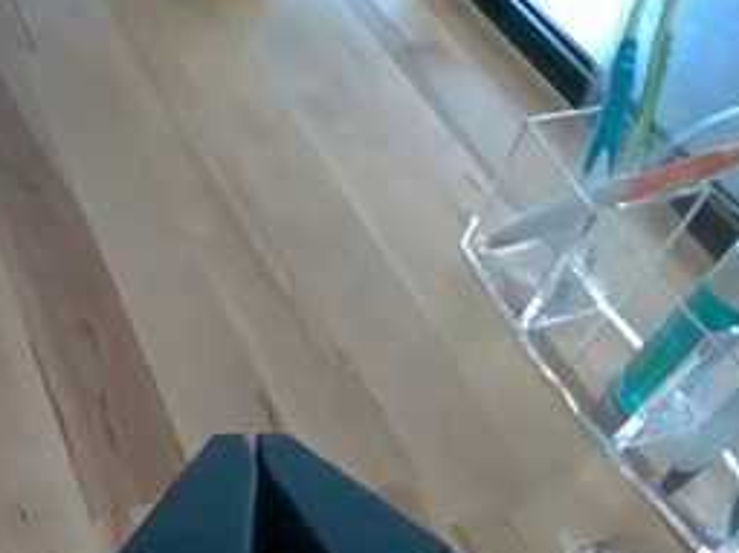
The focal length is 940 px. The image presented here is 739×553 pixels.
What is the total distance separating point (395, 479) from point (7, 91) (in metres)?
0.277

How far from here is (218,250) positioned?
0.428 m

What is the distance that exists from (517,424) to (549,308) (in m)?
0.067

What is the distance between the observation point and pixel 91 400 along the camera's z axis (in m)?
0.350

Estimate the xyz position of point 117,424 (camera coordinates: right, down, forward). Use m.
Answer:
(-0.096, 0.057, 0.347)

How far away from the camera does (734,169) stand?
1.368ft

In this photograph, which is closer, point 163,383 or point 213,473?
point 213,473

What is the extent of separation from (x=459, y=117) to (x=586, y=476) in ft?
0.774

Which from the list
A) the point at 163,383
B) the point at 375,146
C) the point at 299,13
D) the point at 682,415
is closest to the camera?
the point at 163,383

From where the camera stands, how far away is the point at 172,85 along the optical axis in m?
0.502

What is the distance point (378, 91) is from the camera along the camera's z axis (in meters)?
0.556

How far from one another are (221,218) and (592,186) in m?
0.165

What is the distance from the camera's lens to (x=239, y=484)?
87 millimetres

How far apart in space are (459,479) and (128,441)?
0.132 metres

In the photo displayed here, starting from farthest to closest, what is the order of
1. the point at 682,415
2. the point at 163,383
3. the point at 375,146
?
the point at 375,146, the point at 682,415, the point at 163,383

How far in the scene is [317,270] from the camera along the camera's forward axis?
439 millimetres

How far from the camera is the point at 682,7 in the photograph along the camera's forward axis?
0.422 meters

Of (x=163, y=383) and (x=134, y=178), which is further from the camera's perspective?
(x=134, y=178)

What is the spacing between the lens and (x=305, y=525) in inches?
3.13

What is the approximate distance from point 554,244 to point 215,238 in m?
0.155

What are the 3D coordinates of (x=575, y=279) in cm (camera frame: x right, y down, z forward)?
(9.3, 0.2, 46.9)

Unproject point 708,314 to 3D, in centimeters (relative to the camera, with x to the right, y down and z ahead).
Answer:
(12.5, 1.5, 38.6)

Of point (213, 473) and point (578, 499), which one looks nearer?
point (213, 473)
